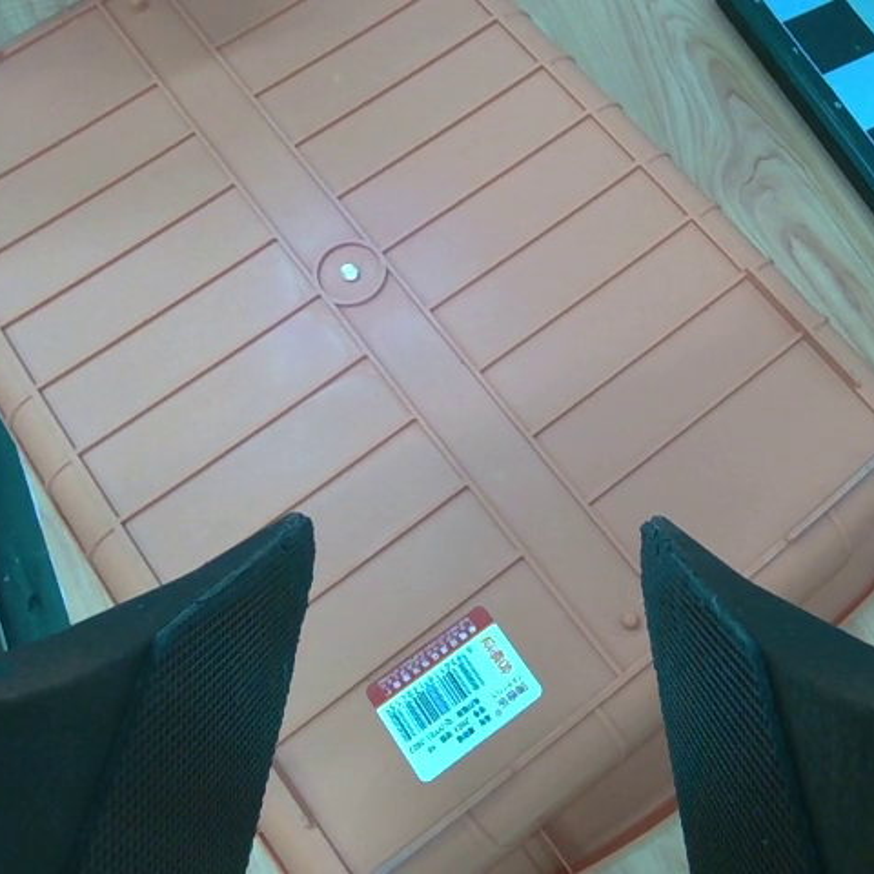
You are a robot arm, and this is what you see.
1. What depth does the camera see the barcode label @ (467, 687) at in millimetres?
Around 209 mm
2. Before I do anything, I need to know how wide the barcode label @ (467, 687) is. Use millimetres.
Around 38 mm
